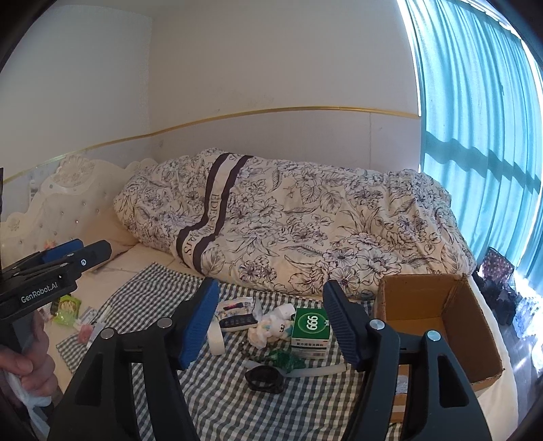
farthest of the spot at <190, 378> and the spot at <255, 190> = spot at <255, 190>
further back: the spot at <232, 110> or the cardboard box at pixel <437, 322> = spot at <232, 110>
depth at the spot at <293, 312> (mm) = 493
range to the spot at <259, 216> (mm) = 831
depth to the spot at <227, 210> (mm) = 868
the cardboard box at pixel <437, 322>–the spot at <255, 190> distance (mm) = 810
